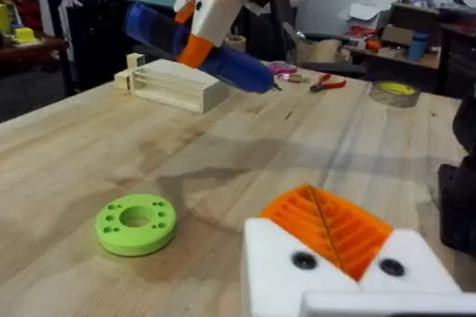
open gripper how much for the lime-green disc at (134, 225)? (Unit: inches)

About 3 in across.

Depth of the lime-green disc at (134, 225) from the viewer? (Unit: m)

The camera is 0.40 m from the lime-green disc at (134, 225).

